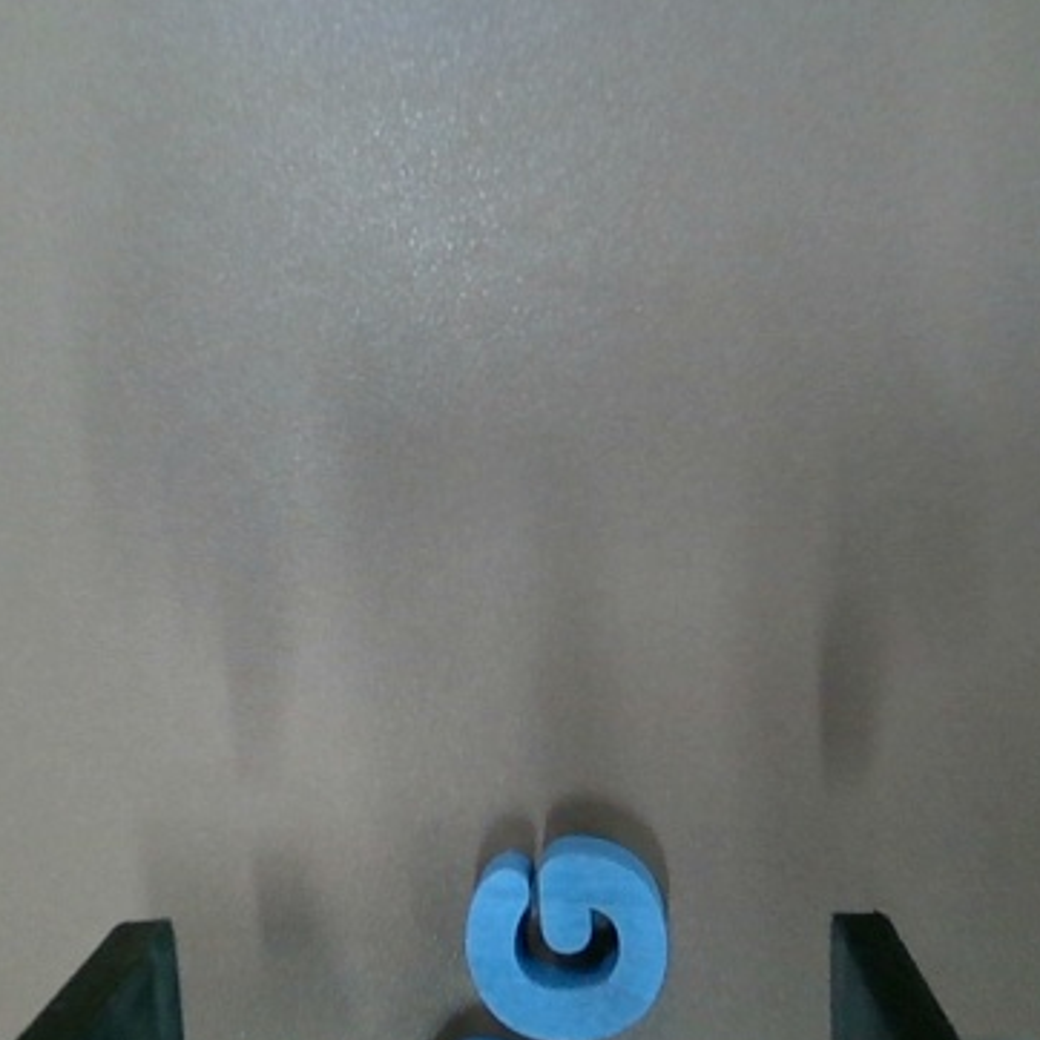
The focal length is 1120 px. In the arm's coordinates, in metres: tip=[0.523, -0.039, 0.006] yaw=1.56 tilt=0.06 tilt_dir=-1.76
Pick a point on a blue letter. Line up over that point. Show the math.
Blue letter: at (553, 1001)
Going straight down, the gripper lands at: (513, 908)
Error right in the picture ≈ 0.006 m
Error up in the picture ≈ -0.015 m
Picture right, in the arm's axes = (cos(yaw), sin(yaw)) = (cos(1.56), sin(1.56)) = (0.011, 1.000)
Picture up, in the arm's axes = (-sin(yaw), cos(yaw)) = (-1.000, 0.011)
Move = error right × picture right + error up × picture up = 0.006 × (0.011, 1.000) + (-0.015) × (-1.000, 0.011) = (0.015, 0.006) m
Target = tip + move = (0.523, -0.039) + (0.015, 0.006) = (0.538, -0.033) m
Distance to move = √(0.015² + 0.006²) = 0.016 m
Already lined up (within 0.02 m)? 0.016 < 0.02, so yes
